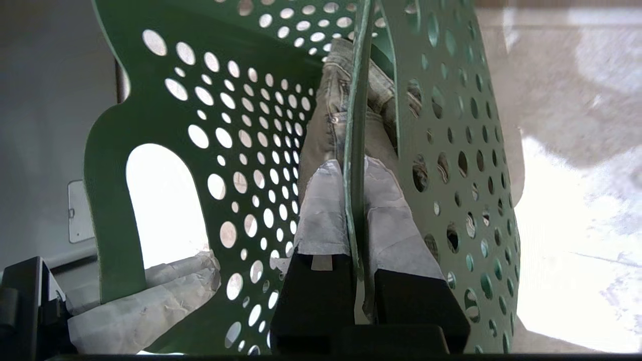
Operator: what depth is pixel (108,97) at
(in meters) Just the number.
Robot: 0.819
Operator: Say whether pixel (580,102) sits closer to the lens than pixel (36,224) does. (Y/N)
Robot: Y
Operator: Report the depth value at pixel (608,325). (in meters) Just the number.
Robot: 0.496
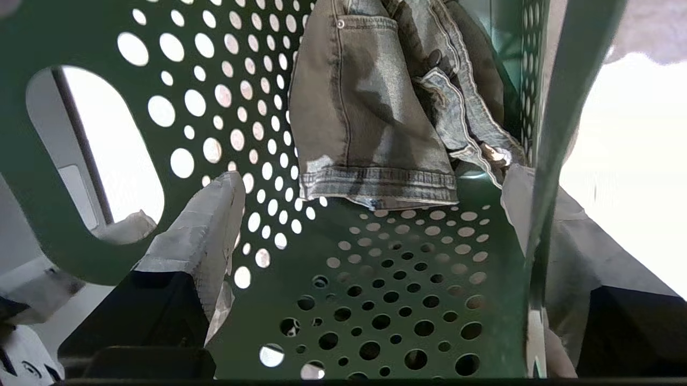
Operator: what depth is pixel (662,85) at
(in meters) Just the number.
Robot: 0.325
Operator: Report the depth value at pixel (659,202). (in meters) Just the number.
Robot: 0.362
